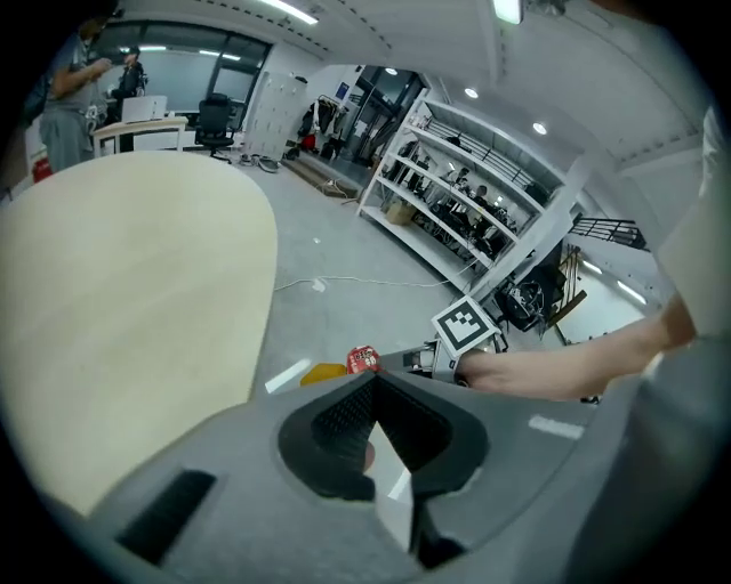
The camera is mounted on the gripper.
Prompt: What's the camera depth reading for the spot at pixel (x=385, y=195) (meters)? Answer in JSON.
Response: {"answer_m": 2.22}

Prompt: Distance from camera to the spot at pixel (x=403, y=266): does it exceed 3 m? Answer in JSON.
Response: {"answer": false}

Prompt: What's the distance to the spot at pixel (x=486, y=292) from the camera position (meters)? Answer in JSON.
Response: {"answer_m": 1.88}

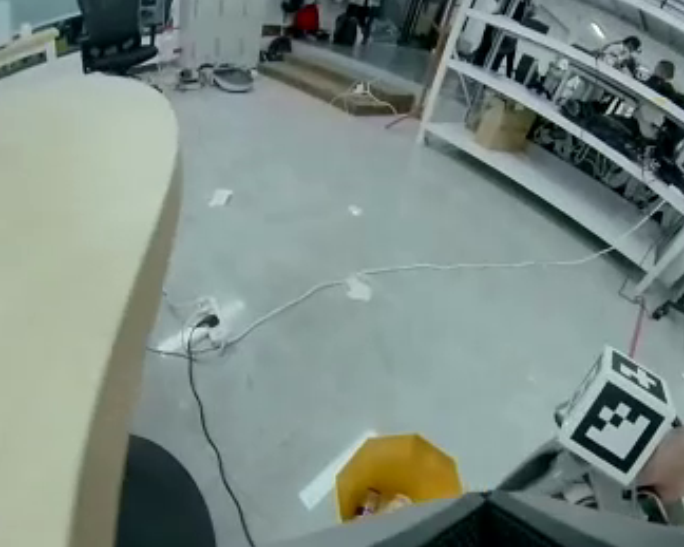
Prompt: What's the camera depth reading for the spot at pixel (x=402, y=205) (meters)? Answer in JSON.
Response: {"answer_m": 1.68}

Prompt: Distance from camera to the spot at pixel (x=425, y=227): does it exceed 2.5 m? Answer in JSON.
Response: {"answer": false}

Prompt: What's the distance to the spot at pixel (x=319, y=146) from the camera position (meters)? Answer in JSON.
Response: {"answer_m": 2.14}

